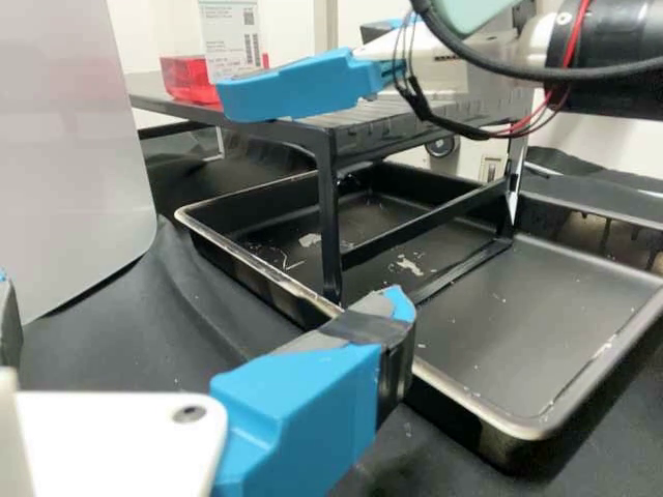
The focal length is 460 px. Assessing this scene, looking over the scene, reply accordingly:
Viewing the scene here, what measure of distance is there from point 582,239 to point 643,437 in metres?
0.221

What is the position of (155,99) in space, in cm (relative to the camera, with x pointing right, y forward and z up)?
(-15.2, 41.1, 13.2)

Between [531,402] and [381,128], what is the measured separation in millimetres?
187

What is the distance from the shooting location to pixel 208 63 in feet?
1.190

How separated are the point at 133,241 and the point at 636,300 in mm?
436

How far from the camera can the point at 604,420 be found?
264 millimetres

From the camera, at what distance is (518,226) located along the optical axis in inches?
18.68

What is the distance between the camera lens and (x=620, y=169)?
66.2 centimetres

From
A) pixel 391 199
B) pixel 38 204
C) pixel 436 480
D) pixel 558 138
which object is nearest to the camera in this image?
pixel 436 480

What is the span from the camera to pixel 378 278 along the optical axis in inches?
16.50

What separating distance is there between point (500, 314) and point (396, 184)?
0.889 ft

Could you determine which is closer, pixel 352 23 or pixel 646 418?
pixel 646 418

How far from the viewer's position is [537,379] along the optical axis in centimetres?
29.6

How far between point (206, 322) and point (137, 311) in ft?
0.236

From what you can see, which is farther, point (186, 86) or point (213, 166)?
point (213, 166)

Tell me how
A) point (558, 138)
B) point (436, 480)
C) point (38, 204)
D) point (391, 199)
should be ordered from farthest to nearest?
point (558, 138) > point (391, 199) > point (38, 204) > point (436, 480)

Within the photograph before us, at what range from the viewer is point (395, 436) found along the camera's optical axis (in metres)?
0.258

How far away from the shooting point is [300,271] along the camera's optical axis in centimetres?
43.7

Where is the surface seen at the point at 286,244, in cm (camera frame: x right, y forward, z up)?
(-4.5, 49.1, 0.6)

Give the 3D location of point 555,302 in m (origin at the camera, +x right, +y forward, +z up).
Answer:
(0.179, 0.370, -0.042)

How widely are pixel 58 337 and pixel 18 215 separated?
94mm

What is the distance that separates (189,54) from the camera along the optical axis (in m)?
0.372

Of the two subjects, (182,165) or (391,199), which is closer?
(391,199)
